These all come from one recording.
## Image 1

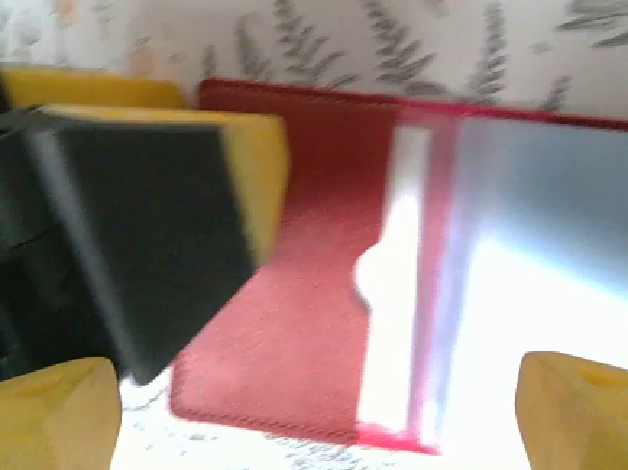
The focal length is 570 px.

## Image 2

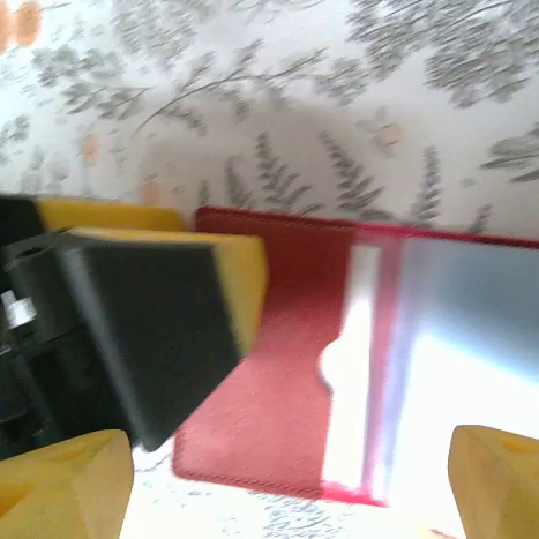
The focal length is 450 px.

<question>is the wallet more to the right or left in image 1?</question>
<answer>right</answer>
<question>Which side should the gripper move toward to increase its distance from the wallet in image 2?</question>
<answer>left</answer>
